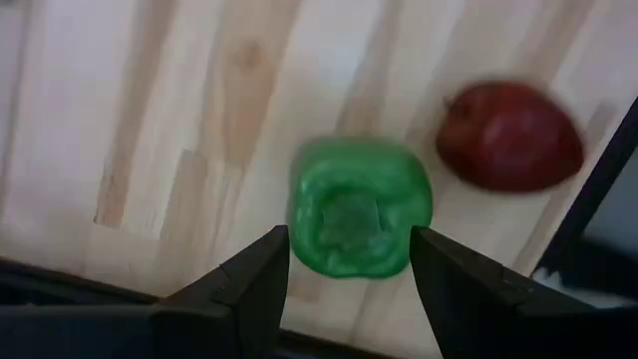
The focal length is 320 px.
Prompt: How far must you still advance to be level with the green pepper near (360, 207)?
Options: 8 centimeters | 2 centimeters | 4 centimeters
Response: 4 centimeters

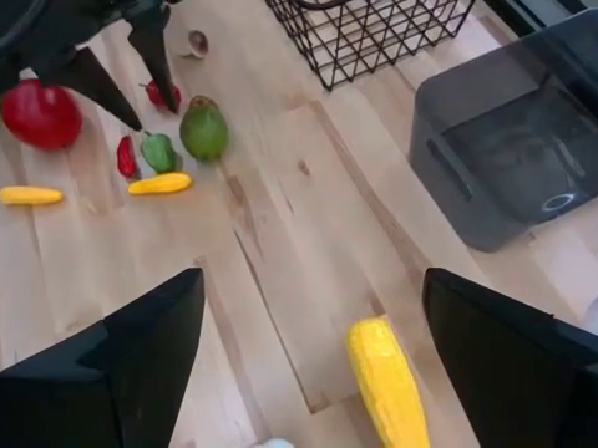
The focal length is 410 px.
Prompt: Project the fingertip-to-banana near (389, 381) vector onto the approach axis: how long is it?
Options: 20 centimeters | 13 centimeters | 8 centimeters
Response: 13 centimeters

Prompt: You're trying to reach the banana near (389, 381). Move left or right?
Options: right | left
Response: right

